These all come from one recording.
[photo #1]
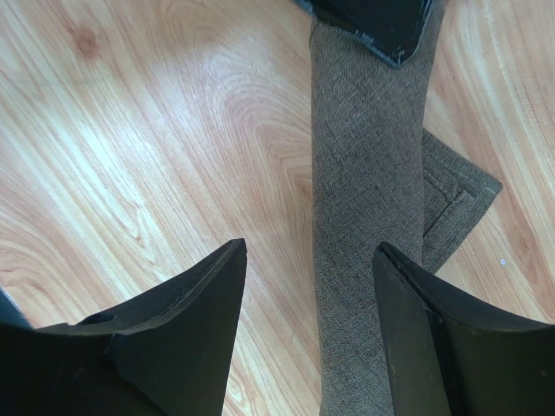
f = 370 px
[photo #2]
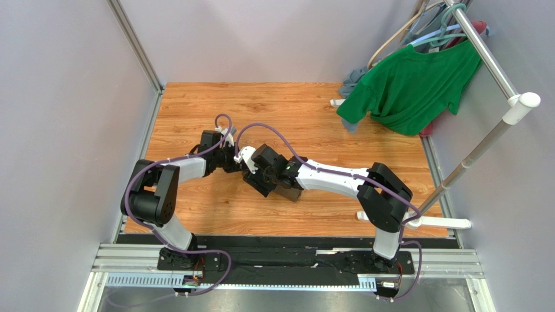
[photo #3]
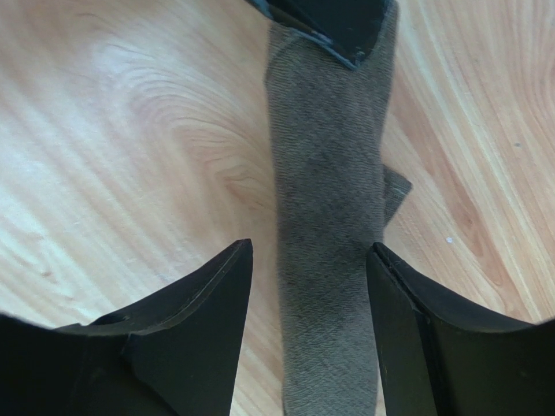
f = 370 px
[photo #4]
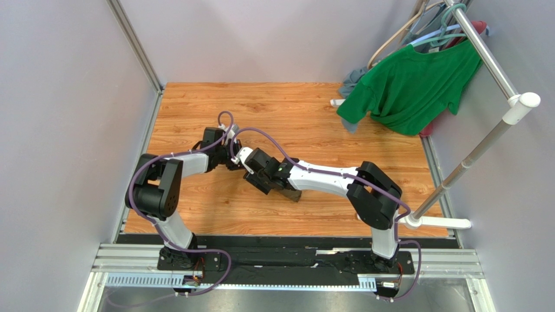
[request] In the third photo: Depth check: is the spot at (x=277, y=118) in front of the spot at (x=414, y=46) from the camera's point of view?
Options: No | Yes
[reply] Yes
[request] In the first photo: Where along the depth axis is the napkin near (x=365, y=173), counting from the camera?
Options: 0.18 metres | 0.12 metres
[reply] 0.18 metres
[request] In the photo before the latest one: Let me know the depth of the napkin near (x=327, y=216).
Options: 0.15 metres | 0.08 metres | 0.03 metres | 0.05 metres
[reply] 0.15 metres
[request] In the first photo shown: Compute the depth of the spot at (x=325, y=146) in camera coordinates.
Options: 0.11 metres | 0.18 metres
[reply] 0.18 metres
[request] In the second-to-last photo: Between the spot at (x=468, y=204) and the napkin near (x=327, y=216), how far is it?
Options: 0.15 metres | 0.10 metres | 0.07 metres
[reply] 0.10 metres
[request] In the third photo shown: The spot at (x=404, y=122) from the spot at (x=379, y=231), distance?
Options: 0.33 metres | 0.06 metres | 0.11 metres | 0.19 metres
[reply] 0.06 metres
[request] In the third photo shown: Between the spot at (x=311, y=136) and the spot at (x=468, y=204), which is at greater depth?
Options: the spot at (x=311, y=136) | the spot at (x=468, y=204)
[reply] the spot at (x=468, y=204)
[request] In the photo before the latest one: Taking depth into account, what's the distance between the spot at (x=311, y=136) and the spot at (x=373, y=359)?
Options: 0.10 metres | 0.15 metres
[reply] 0.10 metres
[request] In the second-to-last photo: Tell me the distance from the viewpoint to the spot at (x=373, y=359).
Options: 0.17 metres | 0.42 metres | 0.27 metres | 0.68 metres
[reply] 0.17 metres
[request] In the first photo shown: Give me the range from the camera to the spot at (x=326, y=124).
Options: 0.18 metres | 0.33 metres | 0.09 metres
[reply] 0.18 metres
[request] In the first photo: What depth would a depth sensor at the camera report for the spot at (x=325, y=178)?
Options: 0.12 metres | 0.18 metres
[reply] 0.18 metres
